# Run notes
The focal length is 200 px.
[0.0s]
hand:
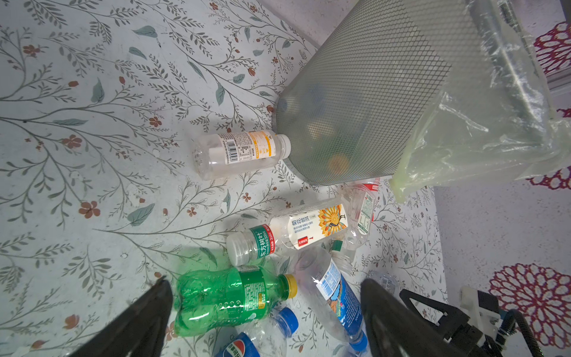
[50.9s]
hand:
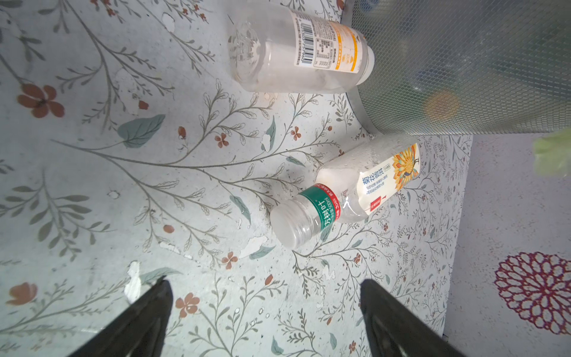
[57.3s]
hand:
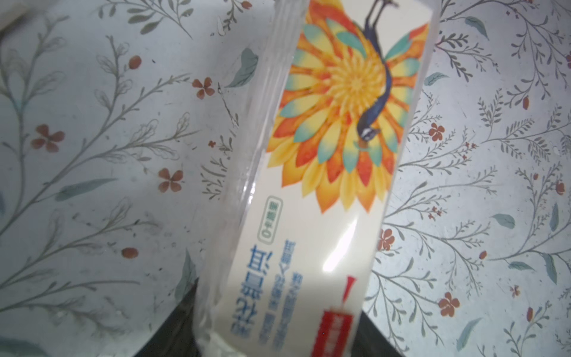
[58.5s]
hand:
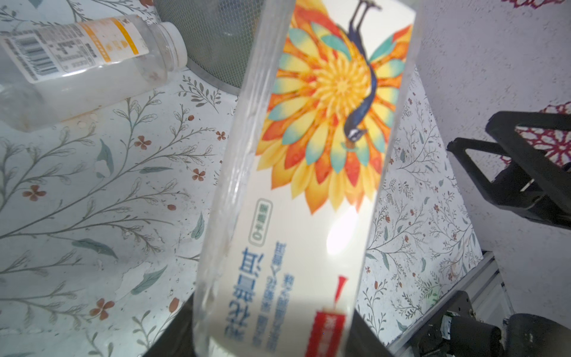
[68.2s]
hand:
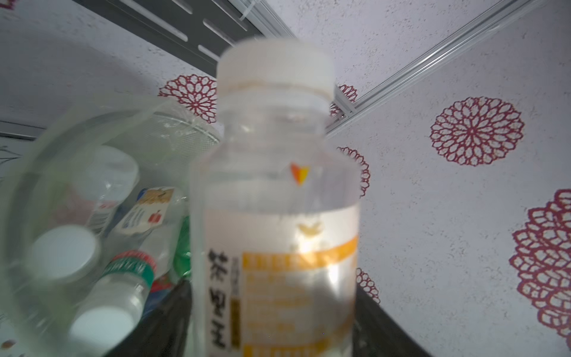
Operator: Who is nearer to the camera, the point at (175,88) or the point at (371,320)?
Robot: the point at (371,320)
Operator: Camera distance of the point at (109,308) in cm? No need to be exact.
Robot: roughly 14 centimetres
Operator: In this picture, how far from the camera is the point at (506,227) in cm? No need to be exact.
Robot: roughly 47 centimetres
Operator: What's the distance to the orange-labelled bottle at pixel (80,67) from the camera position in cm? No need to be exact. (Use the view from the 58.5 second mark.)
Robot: roughly 15 centimetres
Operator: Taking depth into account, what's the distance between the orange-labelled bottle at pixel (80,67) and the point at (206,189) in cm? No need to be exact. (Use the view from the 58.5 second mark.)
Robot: roughly 14 centimetres
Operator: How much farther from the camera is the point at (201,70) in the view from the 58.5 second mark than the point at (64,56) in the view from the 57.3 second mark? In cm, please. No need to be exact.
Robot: 14 centimetres
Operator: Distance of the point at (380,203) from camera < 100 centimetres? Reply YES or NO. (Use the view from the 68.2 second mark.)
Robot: YES
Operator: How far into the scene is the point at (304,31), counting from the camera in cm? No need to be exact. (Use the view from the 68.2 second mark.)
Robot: roughly 39 centimetres
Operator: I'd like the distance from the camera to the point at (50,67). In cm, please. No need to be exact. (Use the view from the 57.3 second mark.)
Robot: roughly 11 centimetres
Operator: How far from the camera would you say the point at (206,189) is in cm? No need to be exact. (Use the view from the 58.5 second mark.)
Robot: roughly 22 centimetres
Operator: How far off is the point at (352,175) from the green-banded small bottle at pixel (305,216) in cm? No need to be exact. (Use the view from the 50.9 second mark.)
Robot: roughly 6 centimetres
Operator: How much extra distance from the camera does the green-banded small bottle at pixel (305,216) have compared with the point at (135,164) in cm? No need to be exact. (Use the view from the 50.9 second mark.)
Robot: roughly 3 centimetres
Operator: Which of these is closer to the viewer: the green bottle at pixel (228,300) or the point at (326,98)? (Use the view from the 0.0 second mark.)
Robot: the green bottle at pixel (228,300)
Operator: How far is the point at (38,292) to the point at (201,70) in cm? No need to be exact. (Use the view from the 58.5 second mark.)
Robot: roughly 24 centimetres
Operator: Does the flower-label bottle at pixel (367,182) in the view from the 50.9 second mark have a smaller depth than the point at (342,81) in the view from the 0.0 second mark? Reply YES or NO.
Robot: YES
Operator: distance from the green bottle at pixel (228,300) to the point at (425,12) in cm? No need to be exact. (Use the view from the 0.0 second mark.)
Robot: roughly 31 centimetres
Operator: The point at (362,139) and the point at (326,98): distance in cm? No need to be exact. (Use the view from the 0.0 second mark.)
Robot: roughly 7 centimetres
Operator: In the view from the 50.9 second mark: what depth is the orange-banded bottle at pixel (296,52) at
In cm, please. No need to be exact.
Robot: roughly 15 centimetres
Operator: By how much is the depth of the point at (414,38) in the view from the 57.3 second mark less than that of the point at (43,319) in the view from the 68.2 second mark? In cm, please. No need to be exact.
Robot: 7 centimetres
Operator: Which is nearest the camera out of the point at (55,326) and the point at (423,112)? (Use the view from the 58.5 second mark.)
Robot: the point at (55,326)
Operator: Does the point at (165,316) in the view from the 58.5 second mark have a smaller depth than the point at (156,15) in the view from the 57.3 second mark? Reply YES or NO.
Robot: NO
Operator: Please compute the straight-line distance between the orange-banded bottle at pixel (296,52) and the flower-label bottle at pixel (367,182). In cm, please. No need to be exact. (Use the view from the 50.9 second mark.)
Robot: roughly 13 centimetres
